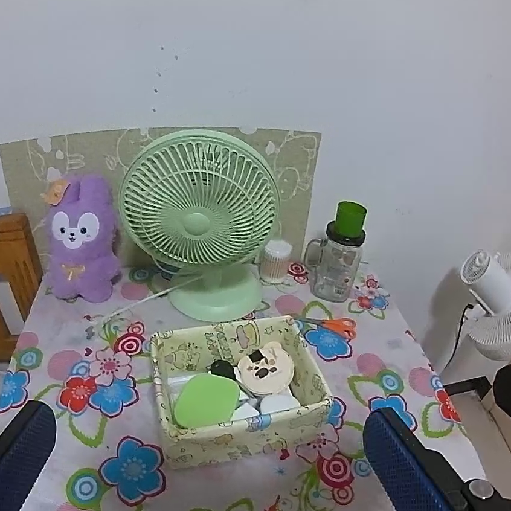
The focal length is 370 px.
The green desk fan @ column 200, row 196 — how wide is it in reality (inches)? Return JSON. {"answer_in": 8.4}
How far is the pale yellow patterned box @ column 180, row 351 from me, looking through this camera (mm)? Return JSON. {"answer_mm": 497}
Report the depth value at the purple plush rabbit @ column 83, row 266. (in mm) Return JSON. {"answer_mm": 627}
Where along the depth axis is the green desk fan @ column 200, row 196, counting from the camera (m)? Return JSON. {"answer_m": 0.445}
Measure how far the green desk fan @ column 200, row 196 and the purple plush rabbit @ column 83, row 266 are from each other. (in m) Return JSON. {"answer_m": 0.287}
